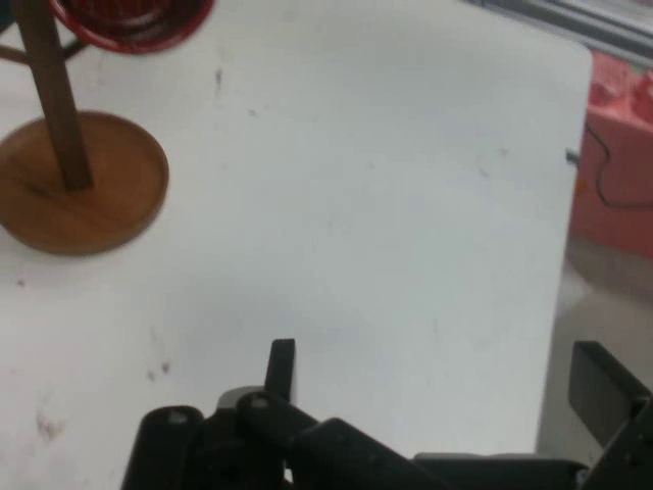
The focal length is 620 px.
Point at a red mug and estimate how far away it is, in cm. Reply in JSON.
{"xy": [123, 26], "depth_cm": 41.0}
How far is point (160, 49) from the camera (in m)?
0.345
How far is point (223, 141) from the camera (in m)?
0.596
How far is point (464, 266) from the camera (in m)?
0.552
